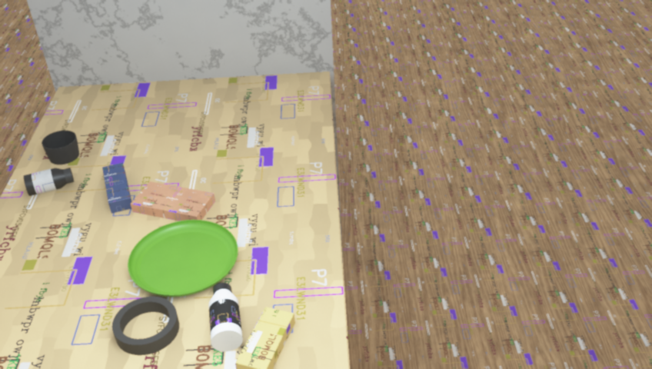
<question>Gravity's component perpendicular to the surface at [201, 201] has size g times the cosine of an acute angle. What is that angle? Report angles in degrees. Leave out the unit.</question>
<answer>1</answer>
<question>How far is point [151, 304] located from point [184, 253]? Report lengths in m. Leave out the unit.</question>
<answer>0.14</answer>
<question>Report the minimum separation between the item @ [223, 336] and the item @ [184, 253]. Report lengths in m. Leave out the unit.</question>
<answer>0.02</answer>
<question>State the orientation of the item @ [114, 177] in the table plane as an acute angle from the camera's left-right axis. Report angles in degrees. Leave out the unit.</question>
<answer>71</answer>
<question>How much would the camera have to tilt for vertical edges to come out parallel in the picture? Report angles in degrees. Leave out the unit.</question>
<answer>37</answer>
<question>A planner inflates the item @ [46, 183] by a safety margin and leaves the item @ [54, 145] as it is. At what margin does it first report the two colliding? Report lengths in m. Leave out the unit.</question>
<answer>0.06</answer>
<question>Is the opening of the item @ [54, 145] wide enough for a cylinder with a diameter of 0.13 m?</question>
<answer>No</answer>
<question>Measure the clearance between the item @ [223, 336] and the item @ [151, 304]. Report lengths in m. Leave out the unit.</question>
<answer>0.05</answer>
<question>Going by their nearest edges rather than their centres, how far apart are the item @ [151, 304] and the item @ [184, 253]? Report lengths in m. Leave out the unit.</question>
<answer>0.01</answer>
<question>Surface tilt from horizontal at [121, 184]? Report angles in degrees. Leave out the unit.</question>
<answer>0</answer>
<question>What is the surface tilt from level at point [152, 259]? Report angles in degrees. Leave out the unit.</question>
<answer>0</answer>
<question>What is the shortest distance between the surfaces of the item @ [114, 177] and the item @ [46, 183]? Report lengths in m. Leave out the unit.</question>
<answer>0.06</answer>
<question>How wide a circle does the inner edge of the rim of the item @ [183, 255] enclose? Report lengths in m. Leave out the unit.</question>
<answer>0.18</answer>
